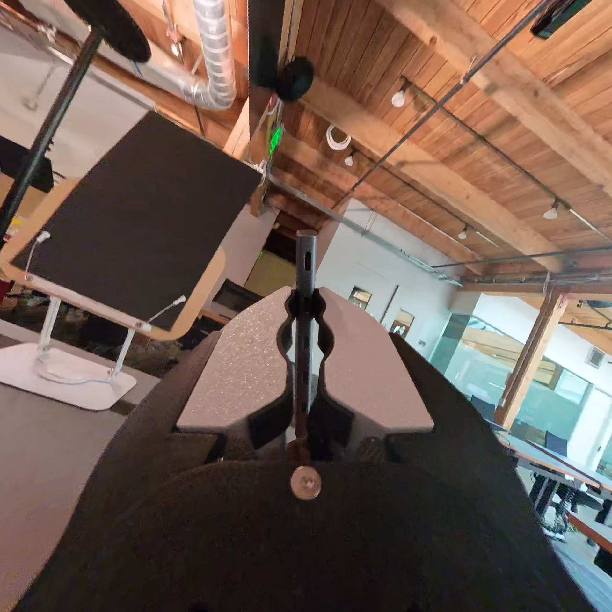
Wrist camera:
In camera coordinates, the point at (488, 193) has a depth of 11.0 feet.
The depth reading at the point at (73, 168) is 13.0 feet.
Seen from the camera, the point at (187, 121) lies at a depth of 14.1 feet.
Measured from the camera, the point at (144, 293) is 1.6 feet away.
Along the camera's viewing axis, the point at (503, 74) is 6.3 feet out.
